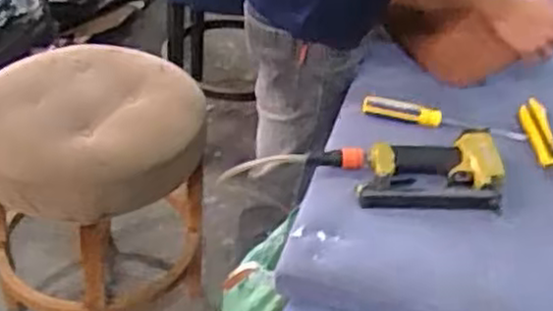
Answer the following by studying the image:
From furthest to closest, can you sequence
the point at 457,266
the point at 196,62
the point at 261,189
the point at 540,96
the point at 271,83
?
the point at 196,62, the point at 261,189, the point at 271,83, the point at 540,96, the point at 457,266

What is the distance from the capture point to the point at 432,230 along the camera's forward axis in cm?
94.1

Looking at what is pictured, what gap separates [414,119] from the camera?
1.124 meters

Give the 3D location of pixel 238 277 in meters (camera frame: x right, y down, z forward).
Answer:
(-0.060, 0.191, 1.187)

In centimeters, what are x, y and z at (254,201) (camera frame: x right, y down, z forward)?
(-4.0, 8.5, 138.9)

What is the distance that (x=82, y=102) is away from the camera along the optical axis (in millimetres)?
1553

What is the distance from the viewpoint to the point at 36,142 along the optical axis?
1430 millimetres

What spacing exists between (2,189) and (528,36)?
93.0cm

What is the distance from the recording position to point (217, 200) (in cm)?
217.6

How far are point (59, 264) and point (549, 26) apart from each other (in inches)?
55.27

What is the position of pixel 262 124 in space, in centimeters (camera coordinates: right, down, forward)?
(-2.4, -5.4, 129.3)

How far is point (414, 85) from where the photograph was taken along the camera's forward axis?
4.053ft

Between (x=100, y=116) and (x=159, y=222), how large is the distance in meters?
0.648

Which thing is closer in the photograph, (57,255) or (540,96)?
(540,96)

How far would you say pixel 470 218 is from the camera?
3.135ft

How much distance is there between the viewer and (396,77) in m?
1.243

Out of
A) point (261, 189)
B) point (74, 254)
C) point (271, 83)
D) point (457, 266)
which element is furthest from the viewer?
point (74, 254)

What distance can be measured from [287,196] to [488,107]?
40.4cm

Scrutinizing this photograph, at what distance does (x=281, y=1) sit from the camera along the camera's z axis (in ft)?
4.147

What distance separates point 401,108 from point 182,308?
3.169 feet

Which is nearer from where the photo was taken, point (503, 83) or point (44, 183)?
point (503, 83)

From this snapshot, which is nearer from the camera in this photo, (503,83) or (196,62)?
(503,83)

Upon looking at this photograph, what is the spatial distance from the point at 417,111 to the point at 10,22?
1567mm
